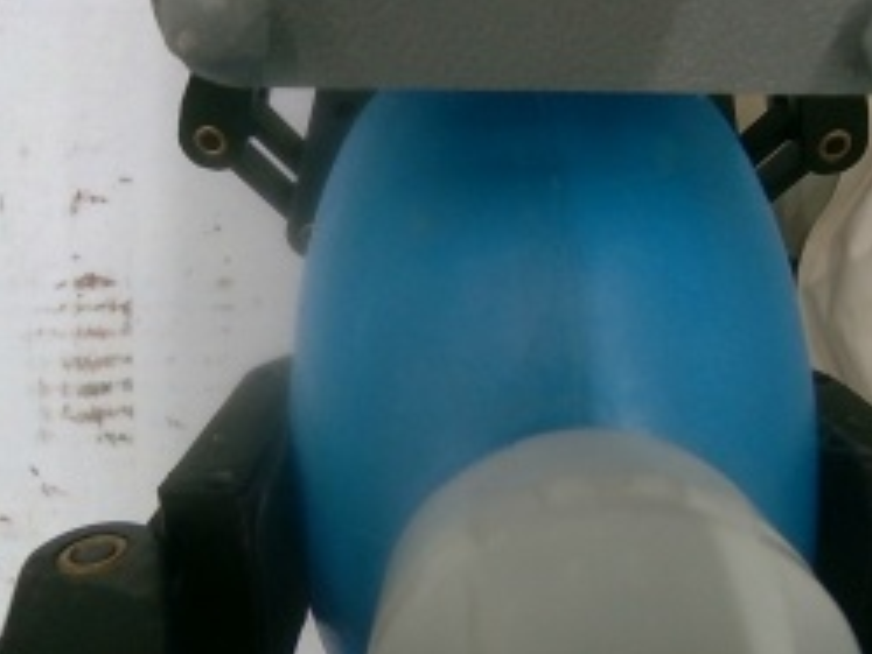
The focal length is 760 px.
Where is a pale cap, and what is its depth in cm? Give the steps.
Location: (611, 627)
Edges: (383, 603), (831, 603)
Size in pixels = 831 - 383 = 448 px
True size: about 3.3 cm
Distance = focal length * true size / size in pixels = 760 * 3.3 / 448 = 5.6 cm
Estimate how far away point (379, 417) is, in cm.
7.7
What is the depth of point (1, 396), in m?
0.327
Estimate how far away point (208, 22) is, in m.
0.071
